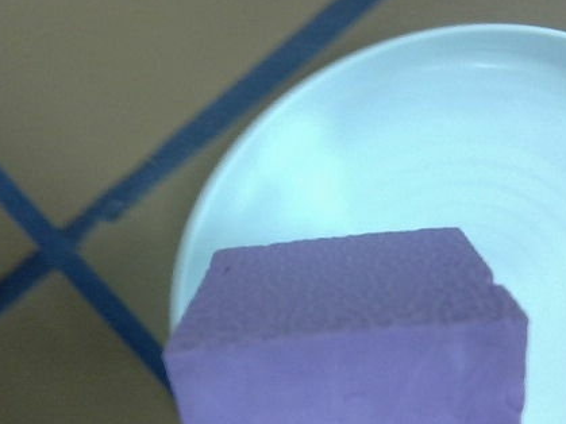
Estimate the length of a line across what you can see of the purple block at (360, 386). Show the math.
Physical span ≈ 6.0 cm
Edges: (173, 386), (524, 386)
Span in the image = 524 - 173 = 351 px
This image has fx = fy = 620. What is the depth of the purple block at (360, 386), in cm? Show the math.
Depth = focal length · physical span / span in the image = 620 · 6.0 / 351 = 10.6 cm
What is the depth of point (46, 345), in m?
0.23
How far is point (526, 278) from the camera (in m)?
0.21
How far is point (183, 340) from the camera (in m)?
0.11
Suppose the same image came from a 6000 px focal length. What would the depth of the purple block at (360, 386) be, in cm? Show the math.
Depth = focal length · physical span / span in the image = 6000 · 6.0 / 351 = 102.6 cm
